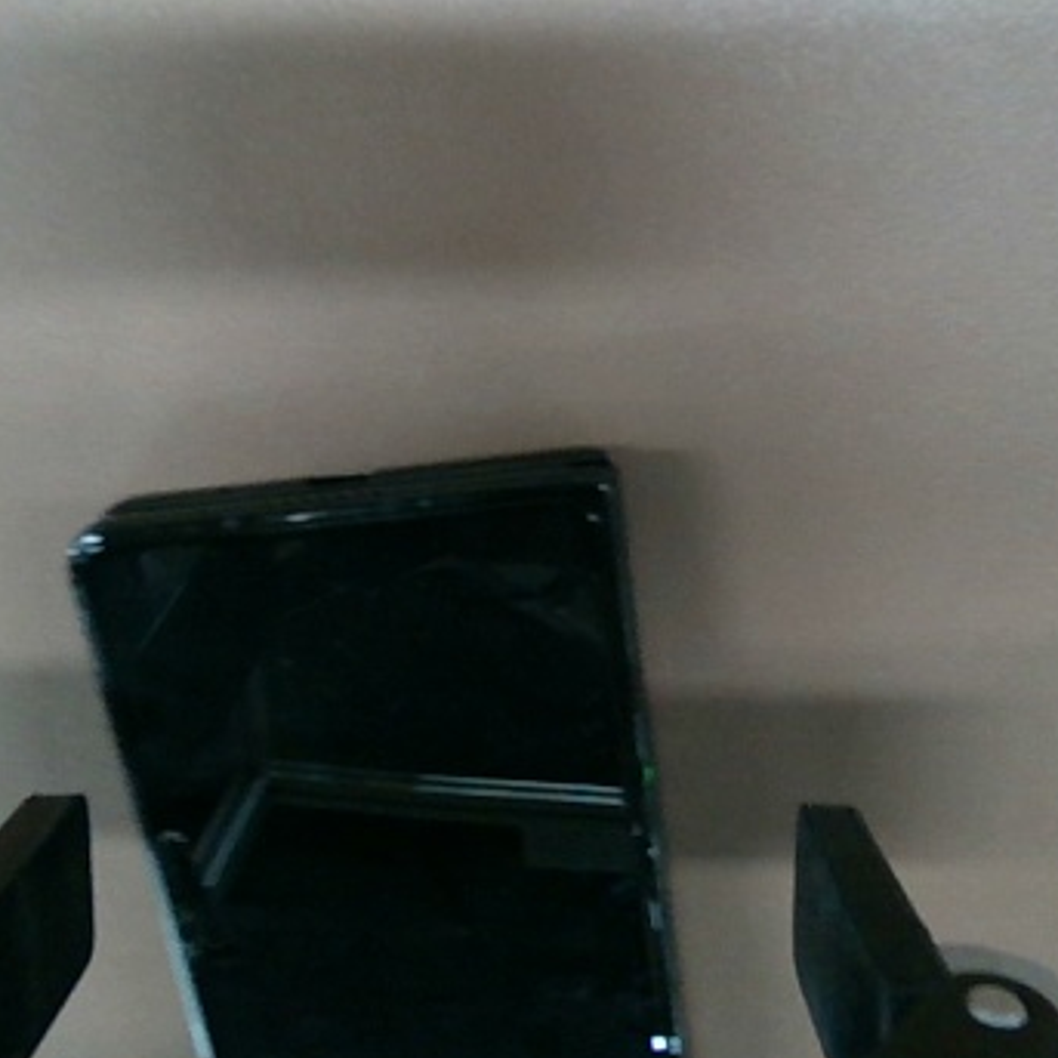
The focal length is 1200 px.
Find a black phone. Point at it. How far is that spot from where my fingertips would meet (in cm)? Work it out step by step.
Where the fingertips would meet: at (446, 829), depth ≈ 16.4 cm
Black phone: at (371, 680), depth ≈ 15.5 cm
Forward = object depth − fingertip depth = 15.5 − 16.4 = -0.9 cm
Right of the fingertips ≈ -0.9 cm
Down from the fingertips ≈ -2.3 cm
Total distance = √(forward² + right² + down²) = √((-0.9)² + (-0.9)² + (-2.3)²) = 2.6 cm
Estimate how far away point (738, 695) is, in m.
0.16
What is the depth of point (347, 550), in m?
0.15
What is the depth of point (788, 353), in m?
0.15
